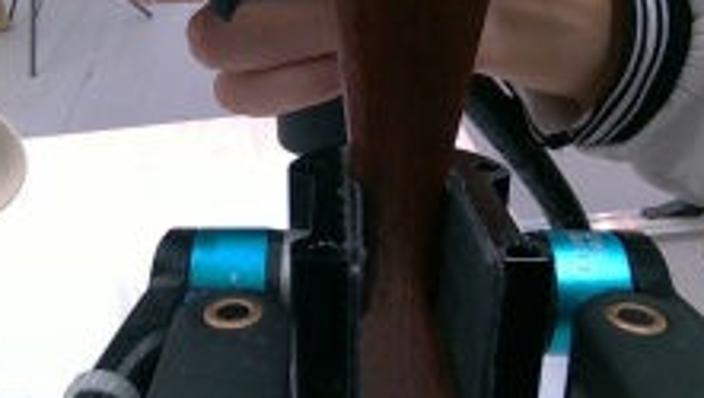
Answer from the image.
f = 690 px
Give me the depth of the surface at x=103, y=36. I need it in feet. 8.1 feet.
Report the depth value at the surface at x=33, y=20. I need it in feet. 8.1 feet.
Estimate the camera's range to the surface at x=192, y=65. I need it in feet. 7.3 feet.
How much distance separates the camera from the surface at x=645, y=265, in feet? 0.3 feet.
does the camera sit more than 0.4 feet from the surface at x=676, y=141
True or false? True.
